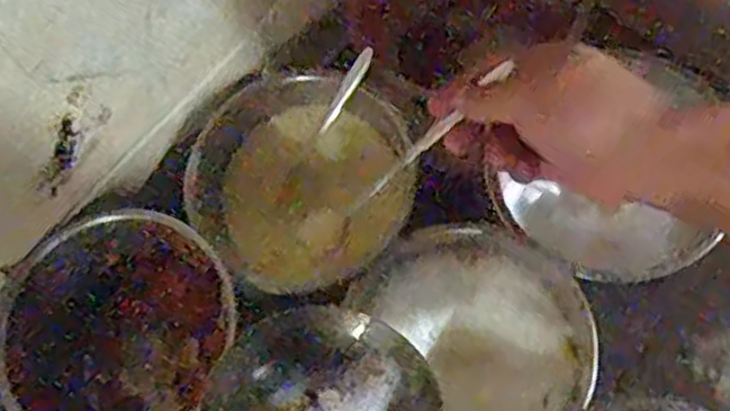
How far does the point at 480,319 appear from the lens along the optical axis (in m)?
0.522

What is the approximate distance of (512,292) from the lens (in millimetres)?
520

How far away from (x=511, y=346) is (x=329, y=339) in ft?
0.390

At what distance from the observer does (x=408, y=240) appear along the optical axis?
527 millimetres

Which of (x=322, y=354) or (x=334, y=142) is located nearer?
(x=322, y=354)

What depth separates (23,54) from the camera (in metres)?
0.420

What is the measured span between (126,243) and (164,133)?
0.259 feet

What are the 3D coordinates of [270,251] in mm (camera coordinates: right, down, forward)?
(-64, 31, 549)

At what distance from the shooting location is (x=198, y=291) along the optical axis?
1.673 ft

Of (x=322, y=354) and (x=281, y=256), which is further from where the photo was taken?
(x=281, y=256)

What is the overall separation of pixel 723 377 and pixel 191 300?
13.74 inches

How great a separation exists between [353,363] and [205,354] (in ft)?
0.307

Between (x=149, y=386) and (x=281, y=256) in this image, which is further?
(x=281, y=256)

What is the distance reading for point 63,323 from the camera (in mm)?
512

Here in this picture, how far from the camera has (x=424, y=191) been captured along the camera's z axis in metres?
0.529

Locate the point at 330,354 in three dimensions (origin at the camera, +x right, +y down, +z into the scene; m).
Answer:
(-0.021, 0.089, 0.486)

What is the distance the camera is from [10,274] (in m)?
0.518

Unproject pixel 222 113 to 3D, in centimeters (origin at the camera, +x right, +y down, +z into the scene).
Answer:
(-10.0, -6.4, 56.5)

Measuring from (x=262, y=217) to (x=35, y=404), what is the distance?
184mm

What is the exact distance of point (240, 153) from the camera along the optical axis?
1.855 feet

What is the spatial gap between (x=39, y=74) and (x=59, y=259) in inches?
5.37
